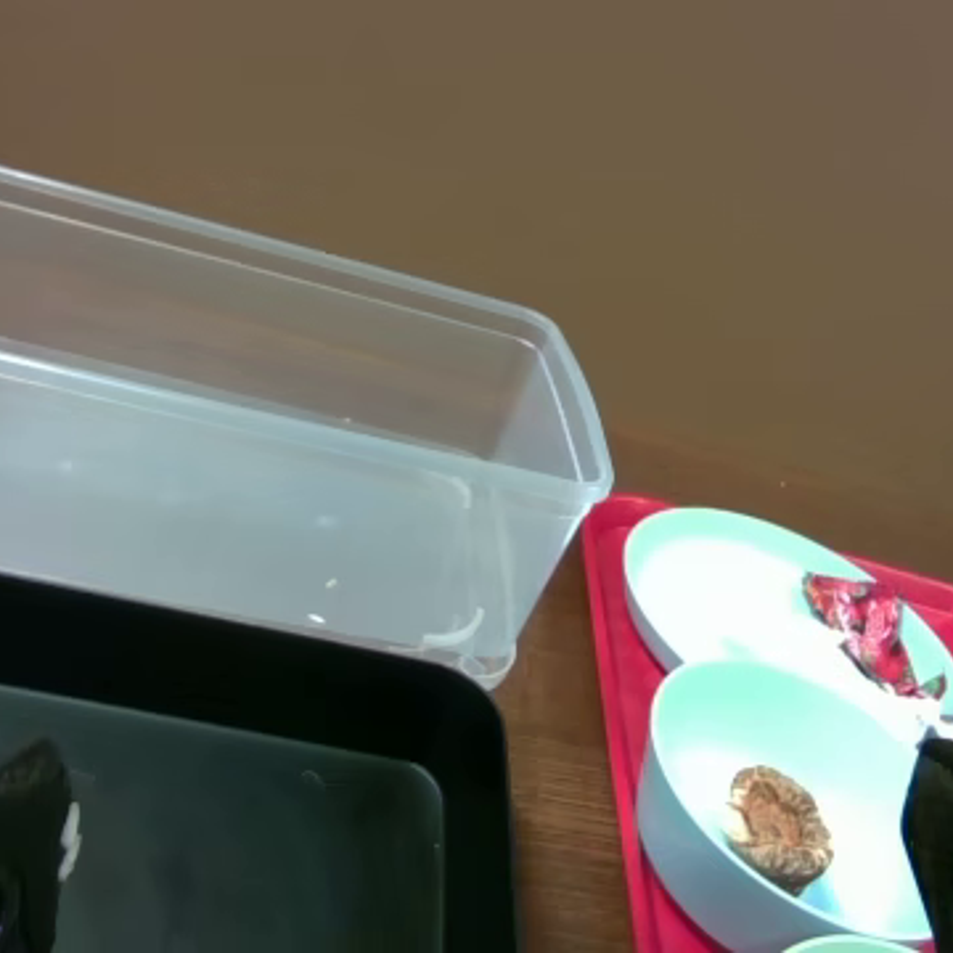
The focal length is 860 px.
<question>How much further along its pointing direction must the tool tip go to reach the level of the black tray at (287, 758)?
(1) 67.6 cm (2) 41.2 cm (3) 15.3 cm (4) 25.1 cm</question>
<answer>3</answer>
<question>left or right of the gripper, the black tray?
(1) left (2) right</question>
<answer>1</answer>
